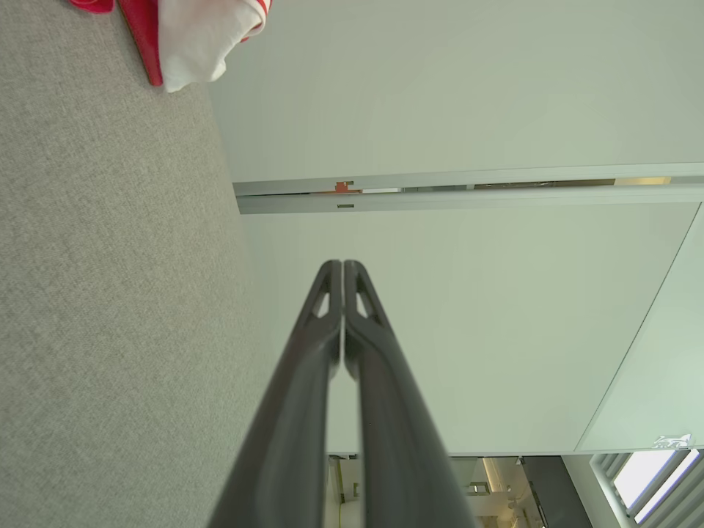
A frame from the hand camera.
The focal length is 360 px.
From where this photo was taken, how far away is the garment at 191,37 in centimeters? 20.5 cm
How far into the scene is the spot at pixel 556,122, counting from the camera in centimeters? 64.1 cm
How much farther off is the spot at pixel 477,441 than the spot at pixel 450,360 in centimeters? 22.5 cm
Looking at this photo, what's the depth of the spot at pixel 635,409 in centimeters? 114.2 cm
